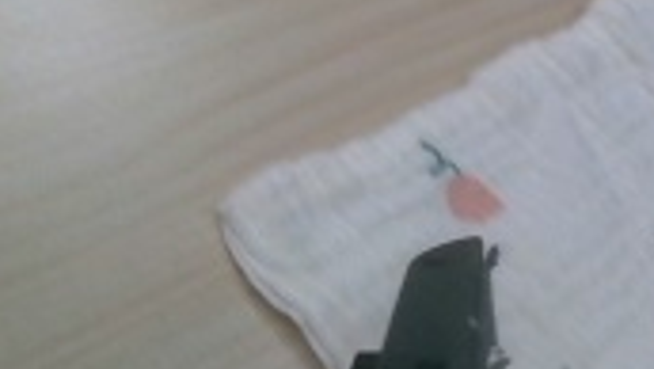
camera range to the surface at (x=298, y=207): 20.5 centimeters
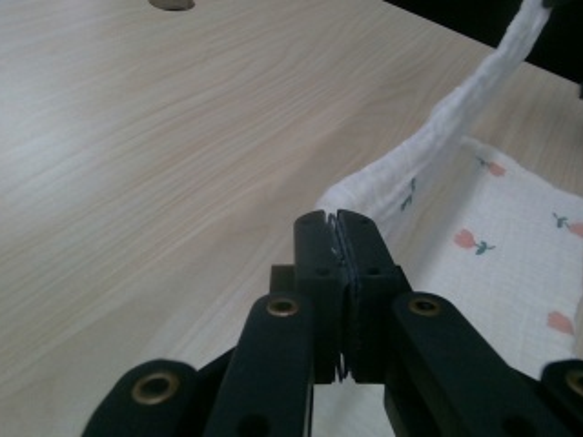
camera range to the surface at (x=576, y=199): 31.9 centimeters
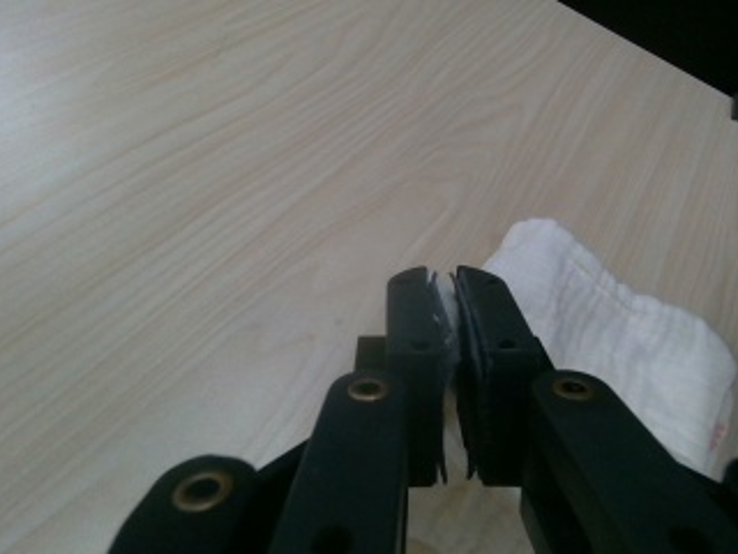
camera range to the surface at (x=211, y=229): 24.0 centimeters
